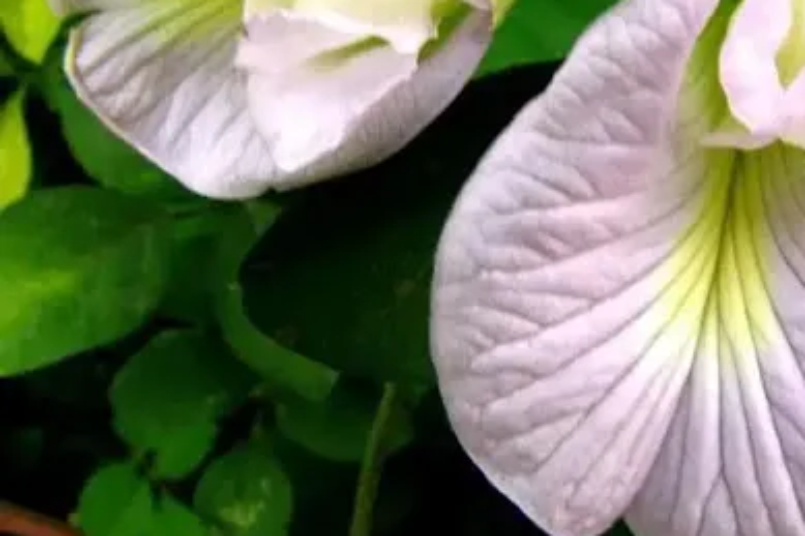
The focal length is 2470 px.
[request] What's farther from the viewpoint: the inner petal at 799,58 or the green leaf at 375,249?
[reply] the green leaf
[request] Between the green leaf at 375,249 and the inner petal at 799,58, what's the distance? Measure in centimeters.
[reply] around 5 cm
